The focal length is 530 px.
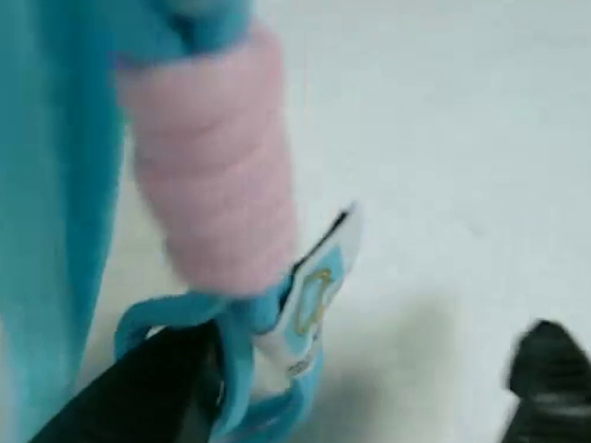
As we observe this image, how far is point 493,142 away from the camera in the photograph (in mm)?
222

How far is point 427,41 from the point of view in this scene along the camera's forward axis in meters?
0.267

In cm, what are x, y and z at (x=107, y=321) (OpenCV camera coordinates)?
(-5.6, 3.0, 15.6)

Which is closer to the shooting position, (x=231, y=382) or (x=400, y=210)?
(x=231, y=382)

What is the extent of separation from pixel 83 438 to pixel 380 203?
0.448 feet

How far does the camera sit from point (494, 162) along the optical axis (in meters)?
0.213

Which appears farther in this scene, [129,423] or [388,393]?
[388,393]

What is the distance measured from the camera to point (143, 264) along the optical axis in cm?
16.9

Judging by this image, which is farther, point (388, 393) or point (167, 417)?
point (388, 393)

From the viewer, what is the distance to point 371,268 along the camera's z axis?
0.575 ft

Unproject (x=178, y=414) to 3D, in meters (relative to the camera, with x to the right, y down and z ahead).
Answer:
(-0.020, 0.033, 0.089)

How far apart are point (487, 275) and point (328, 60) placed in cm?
12.8

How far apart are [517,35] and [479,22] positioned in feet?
0.067

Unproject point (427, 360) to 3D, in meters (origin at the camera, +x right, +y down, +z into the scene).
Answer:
(0.039, 0.041, 0.156)

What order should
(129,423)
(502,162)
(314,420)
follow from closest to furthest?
(129,423) < (314,420) < (502,162)

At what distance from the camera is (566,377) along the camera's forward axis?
0.099m

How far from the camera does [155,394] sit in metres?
0.093

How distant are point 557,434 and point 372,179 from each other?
127 millimetres

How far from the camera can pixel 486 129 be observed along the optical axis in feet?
0.743

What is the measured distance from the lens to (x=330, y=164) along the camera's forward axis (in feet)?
0.675

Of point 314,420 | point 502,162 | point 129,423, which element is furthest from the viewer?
point 502,162

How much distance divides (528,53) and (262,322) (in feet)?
0.748

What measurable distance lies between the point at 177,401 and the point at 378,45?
21.5 cm
